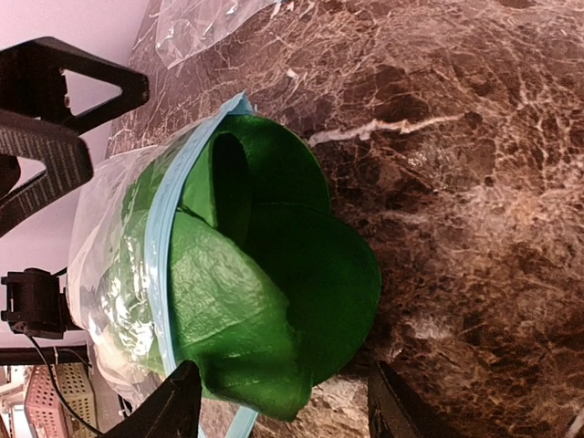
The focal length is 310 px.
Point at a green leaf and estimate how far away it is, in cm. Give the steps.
Position in the image: (321, 264)
Edges: (284, 204), (357, 349)
Size in the image = sqrt((357 - 284)^2 + (349 - 204)^2) = 162 px
True size: about 5.5 cm
Depth = focal length * true size / size in the image = 310 * 5.5 / 162 = 10.5 cm
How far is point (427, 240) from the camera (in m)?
0.094
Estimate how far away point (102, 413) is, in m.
0.498
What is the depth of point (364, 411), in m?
0.104
